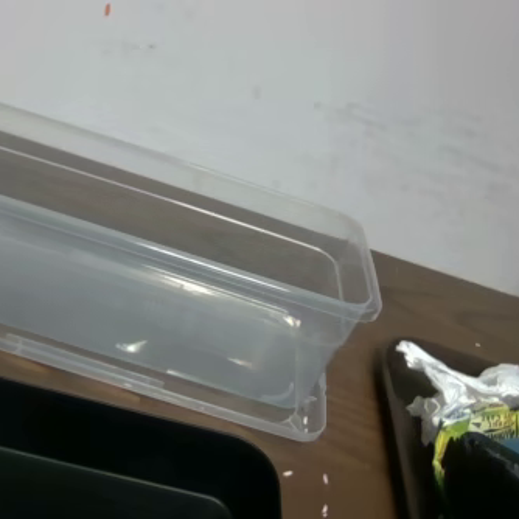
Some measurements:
<question>Relative to where the hand is now, is the black tray near x=123, y=484 left or right?</question>
<answer>left</answer>
<question>Tell me the along-axis distance from the gripper's tips to the black tray near x=123, y=484. I need it in centimetres. Number only.</question>
<answer>12.0</answer>
